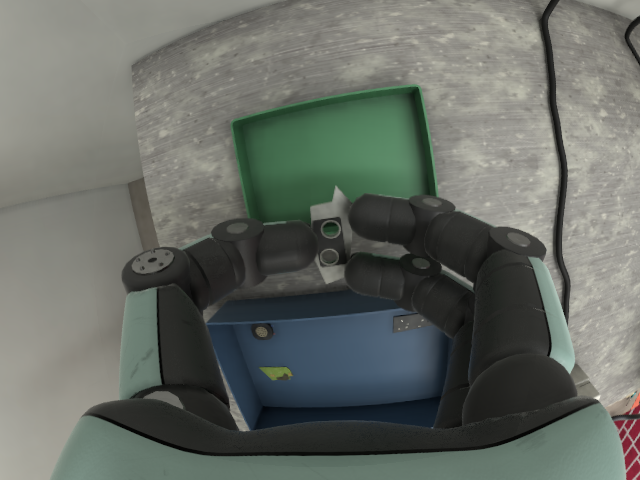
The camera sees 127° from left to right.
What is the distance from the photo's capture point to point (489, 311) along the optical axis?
2.42 inches

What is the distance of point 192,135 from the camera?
208 mm

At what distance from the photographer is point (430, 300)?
0.378ft

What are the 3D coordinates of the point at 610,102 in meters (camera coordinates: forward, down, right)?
(0.144, -0.125, 0.264)

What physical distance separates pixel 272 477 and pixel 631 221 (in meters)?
0.348

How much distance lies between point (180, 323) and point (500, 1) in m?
0.292

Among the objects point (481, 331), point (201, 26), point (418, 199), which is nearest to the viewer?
point (481, 331)

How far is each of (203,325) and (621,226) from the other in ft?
1.119

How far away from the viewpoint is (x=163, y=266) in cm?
8.8

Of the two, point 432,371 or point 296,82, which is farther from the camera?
point 432,371

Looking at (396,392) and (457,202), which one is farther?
(396,392)

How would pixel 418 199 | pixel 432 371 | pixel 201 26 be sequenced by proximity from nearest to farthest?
pixel 418 199 → pixel 201 26 → pixel 432 371

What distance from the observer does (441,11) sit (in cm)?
15.7

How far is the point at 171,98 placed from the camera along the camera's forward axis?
0.202 m

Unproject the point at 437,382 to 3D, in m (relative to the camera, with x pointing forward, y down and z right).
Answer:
(0.233, 0.133, 0.110)

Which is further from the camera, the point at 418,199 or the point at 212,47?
the point at 212,47

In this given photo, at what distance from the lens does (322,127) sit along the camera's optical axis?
0.193 meters

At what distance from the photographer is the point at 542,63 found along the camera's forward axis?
15.2 centimetres

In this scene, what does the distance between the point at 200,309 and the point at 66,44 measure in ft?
0.744

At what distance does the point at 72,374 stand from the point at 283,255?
1.068m

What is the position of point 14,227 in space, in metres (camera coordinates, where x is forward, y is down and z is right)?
(0.521, -0.038, -0.923)

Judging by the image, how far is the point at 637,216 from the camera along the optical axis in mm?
163

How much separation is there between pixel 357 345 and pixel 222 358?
0.374 ft
